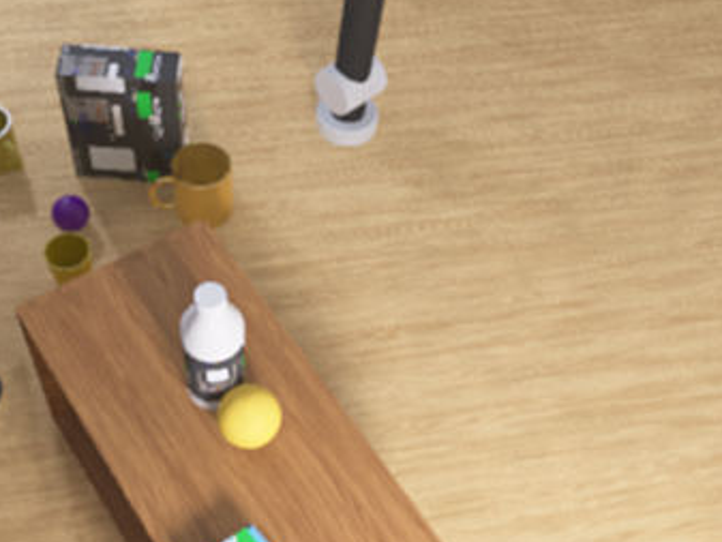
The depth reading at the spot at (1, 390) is 1.46 metres.
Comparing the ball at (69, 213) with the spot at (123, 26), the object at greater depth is the spot at (123, 26).
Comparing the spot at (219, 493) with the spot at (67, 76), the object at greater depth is the spot at (67, 76).
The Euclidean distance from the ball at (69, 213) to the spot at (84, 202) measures 0.03 metres.
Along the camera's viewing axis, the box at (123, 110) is 1.56 metres out.
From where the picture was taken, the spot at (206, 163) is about 1.65 metres away.
